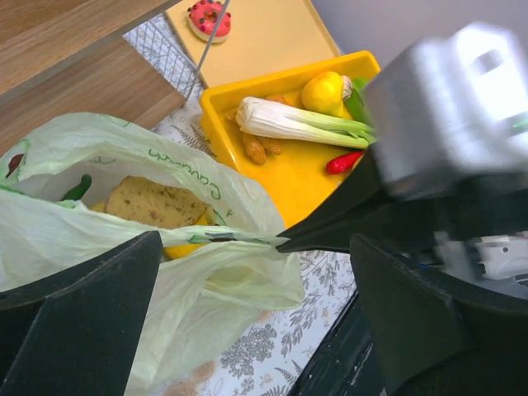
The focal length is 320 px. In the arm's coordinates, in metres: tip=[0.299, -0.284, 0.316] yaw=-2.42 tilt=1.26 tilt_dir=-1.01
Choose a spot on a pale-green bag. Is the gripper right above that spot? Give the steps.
Pale-green bag: at (213, 292)
Spot straight below the gripper: (190, 269)
Gap right in the image ~ 0.042 m
Gap up in the image ~ -0.011 m
Image right, in the arm's axes = (cos(yaw), sin(yaw)) = (cos(-2.42), sin(-2.42)) = (-0.751, -0.661)
Image up, in the arm's axes = (-sin(yaw), cos(yaw)) = (0.661, -0.751)
Move = gap right * image right + gap up * image up = 0.042 * (-0.751, -0.661) + (-0.011) * (0.661, -0.751) = (-0.039, -0.020) m
New position = tip + move = (0.299, -0.284) + (-0.039, -0.020) = (0.260, -0.304) m
Distance to move = sqrt((-0.039)**2 + (-0.020)**2) = 0.044 m
Lined up (within 0.02 m)? 0.044 >= 0.02, so no
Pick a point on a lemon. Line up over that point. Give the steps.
Lemon: at (322, 95)
Spot straight below the gripper: (190, 269)
Gap right in the image ~ 0.219 m
Gap up in the image ~ 0.302 m
Image right, in the arm's axes = (cos(yaw), sin(yaw)) = (cos(-2.42), sin(-2.42)) = (-0.751, -0.661)
Image up, in the arm's axes = (-sin(yaw), cos(yaw)) = (0.661, -0.751)
Move = gap right * image right + gap up * image up = 0.219 * (-0.751, -0.661) + 0.302 * (0.661, -0.751) = (0.035, -0.372) m
New position = tip + move = (0.299, -0.284) + (0.035, -0.372) = (0.334, -0.656) m
Distance to move = sqrt(0.035**2 + (-0.372)**2) = 0.374 m
Lined up before moving (within 0.02 m)? 0.374 >= 0.02, so no
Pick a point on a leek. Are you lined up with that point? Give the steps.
Leek: at (261, 117)
Spot straight below the gripper: (190, 269)
Gap right in the image ~ 0.107 m
Gap up in the image ~ 0.224 m
Image right, in the arm's axes = (cos(yaw), sin(yaw)) = (cos(-2.42), sin(-2.42)) = (-0.751, -0.661)
Image up, in the arm's axes = (-sin(yaw), cos(yaw)) = (0.661, -0.751)
Move = gap right * image right + gap up * image up = 0.107 * (-0.751, -0.661) + 0.224 * (0.661, -0.751) = (0.068, -0.239) m
New position = tip + move = (0.299, -0.284) + (0.068, -0.239) = (0.367, -0.523) m
Distance to move = sqrt(0.068**2 + (-0.239)**2) = 0.248 m
Lined up (within 0.02 m)? 0.248 >= 0.02, so no
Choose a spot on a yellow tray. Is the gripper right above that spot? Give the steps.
Yellow tray: at (294, 177)
Spot straight below the gripper: (190, 269)
Gap right in the image ~ 0.200 m
Gap up in the image ~ 0.179 m
Image right, in the arm's axes = (cos(yaw), sin(yaw)) = (cos(-2.42), sin(-2.42)) = (-0.751, -0.661)
Image up, in the arm's axes = (-sin(yaw), cos(yaw)) = (0.661, -0.751)
Move = gap right * image right + gap up * image up = 0.200 * (-0.751, -0.661) + 0.179 * (0.661, -0.751) = (-0.032, -0.267) m
New position = tip + move = (0.299, -0.284) + (-0.032, -0.267) = (0.267, -0.551) m
Distance to move = sqrt((-0.032)**2 + (-0.267)**2) = 0.269 m
Lined up (within 0.02 m)? 0.269 >= 0.02, so no
